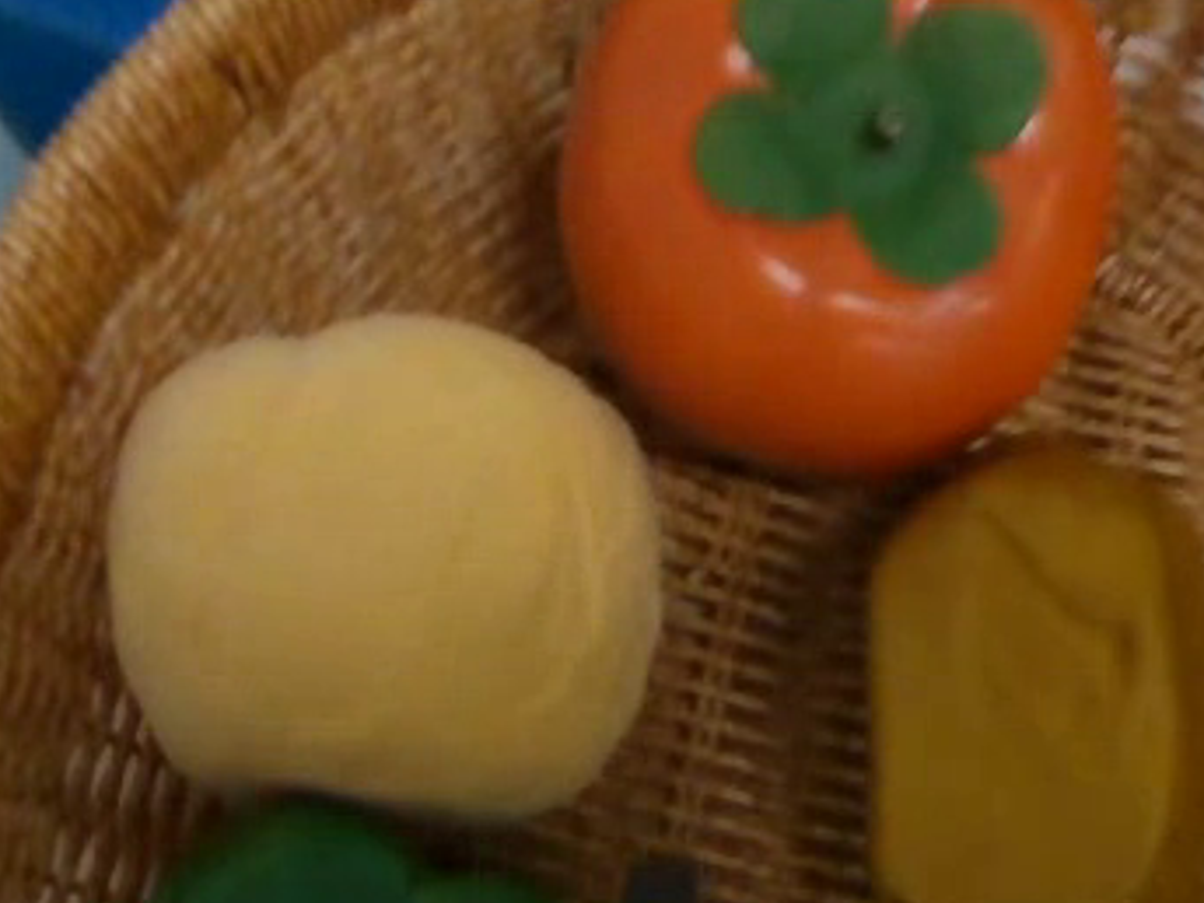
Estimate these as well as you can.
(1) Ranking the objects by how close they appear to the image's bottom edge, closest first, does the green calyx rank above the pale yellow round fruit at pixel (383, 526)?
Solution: no
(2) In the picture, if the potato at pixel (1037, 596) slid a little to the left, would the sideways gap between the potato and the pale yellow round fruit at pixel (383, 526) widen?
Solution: no
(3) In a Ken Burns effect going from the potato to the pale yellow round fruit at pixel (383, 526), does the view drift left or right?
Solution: left
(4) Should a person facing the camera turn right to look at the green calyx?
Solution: no
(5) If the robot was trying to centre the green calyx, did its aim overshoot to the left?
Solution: yes
